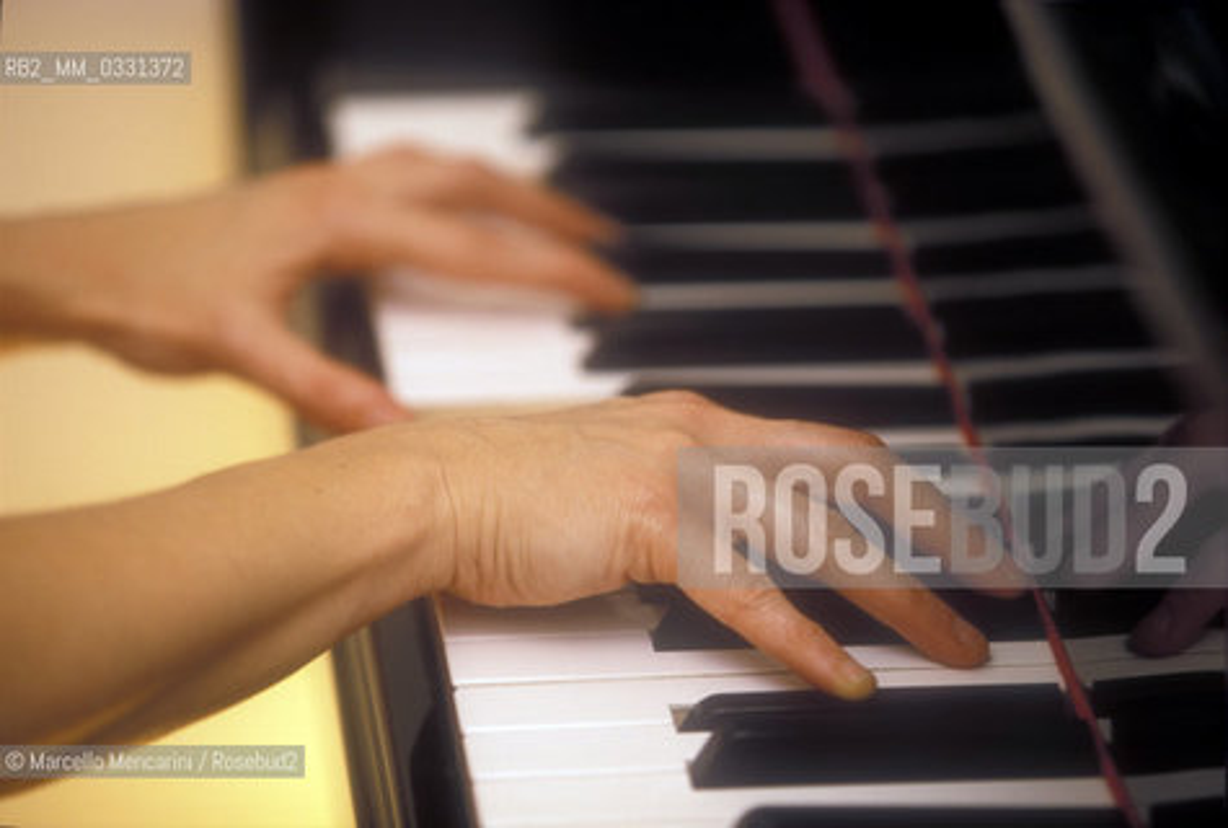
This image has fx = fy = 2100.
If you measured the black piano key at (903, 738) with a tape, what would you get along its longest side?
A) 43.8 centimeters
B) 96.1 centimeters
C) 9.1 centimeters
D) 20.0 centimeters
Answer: C) 9.1 centimeters
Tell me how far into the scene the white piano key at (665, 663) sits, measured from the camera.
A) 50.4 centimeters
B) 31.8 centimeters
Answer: A) 50.4 centimeters
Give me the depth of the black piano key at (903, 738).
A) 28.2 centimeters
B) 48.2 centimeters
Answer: B) 48.2 centimeters
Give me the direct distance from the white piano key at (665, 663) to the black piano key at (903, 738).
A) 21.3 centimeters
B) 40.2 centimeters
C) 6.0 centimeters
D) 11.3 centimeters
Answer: C) 6.0 centimeters
